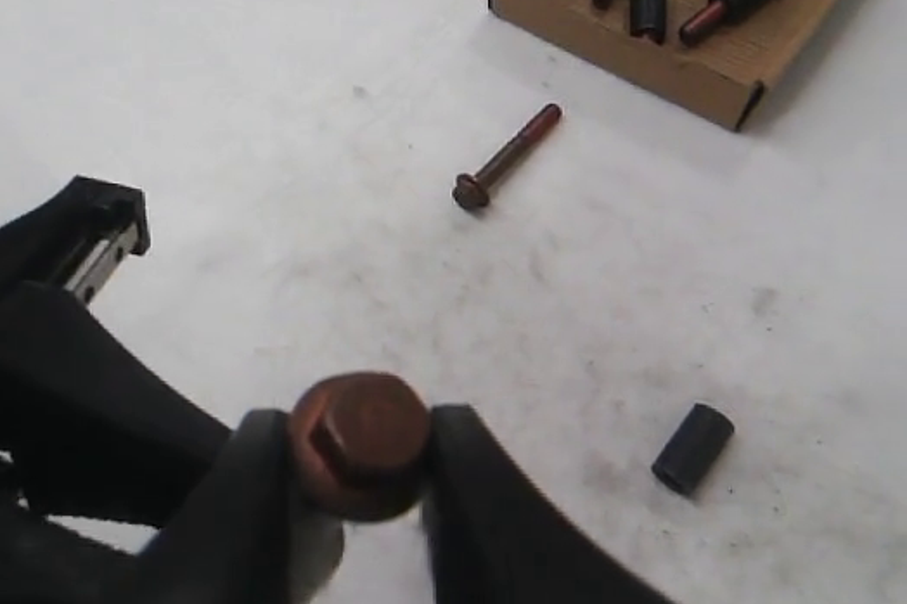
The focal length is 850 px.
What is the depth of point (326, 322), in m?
0.404
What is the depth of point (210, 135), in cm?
46.1
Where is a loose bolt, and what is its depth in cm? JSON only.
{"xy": [506, 154], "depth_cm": 41.9}
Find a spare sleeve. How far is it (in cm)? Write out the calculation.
Position in the image: (693, 449)
Edge pixels: (668, 487), (718, 411)
Apparent span = √((718 − 668)² + (487 − 411)²) = 91 px
Actual span ≈ 3.7 cm
Depth = focal length × actual span / apparent span = 850 × 3.7 / 91 = 34.6 cm
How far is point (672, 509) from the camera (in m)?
0.348
